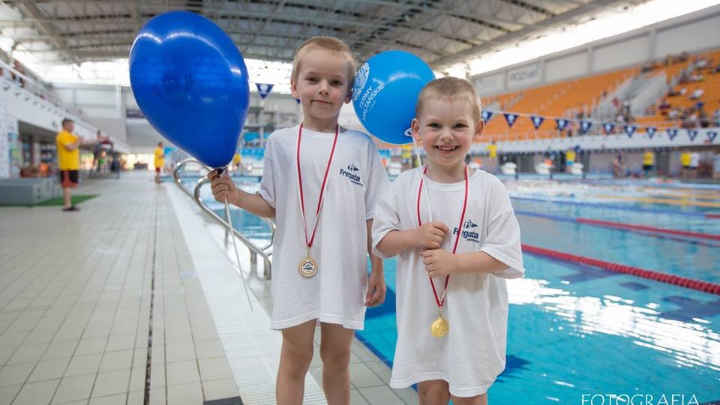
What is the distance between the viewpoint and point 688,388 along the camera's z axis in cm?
219

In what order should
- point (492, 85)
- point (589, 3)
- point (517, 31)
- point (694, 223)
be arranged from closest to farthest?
point (694, 223)
point (589, 3)
point (517, 31)
point (492, 85)

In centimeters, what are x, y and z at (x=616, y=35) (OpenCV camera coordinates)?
(1315, -857, 2325)

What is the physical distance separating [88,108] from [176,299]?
39.3 m

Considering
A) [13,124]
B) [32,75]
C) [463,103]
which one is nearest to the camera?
[463,103]

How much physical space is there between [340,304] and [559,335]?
2.07 meters

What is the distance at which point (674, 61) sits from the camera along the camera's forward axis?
21.4 m

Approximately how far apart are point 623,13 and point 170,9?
57.2 ft

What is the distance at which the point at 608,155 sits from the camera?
76.8 feet

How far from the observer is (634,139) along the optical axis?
19.7 m

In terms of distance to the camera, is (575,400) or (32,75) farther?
(32,75)

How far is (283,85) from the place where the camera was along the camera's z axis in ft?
107

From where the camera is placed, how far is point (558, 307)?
137 inches

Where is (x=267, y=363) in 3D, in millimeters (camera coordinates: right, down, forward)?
(-463, 805, 2266)

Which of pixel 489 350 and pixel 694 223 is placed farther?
pixel 694 223

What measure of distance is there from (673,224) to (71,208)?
10563 millimetres

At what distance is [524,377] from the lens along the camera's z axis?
7.72ft

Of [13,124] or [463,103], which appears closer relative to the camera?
[463,103]

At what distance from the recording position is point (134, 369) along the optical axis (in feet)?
7.18

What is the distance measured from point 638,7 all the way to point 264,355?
20818 mm

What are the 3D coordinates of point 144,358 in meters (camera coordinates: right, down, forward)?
(-1.10, 0.80, 2.30)

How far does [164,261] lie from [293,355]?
3492 mm

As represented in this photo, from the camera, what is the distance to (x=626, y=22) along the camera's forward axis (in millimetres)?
19719
